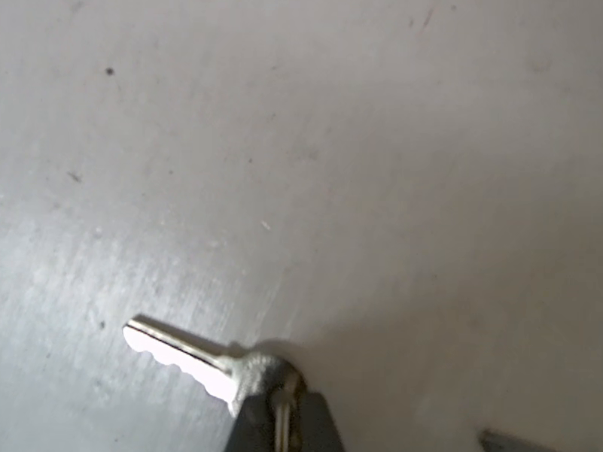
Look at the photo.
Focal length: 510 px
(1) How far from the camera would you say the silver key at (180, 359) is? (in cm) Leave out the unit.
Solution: 11.0
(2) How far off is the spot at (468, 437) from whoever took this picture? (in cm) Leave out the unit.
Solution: 10.8
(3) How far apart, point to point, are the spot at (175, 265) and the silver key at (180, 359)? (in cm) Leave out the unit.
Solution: 1.9
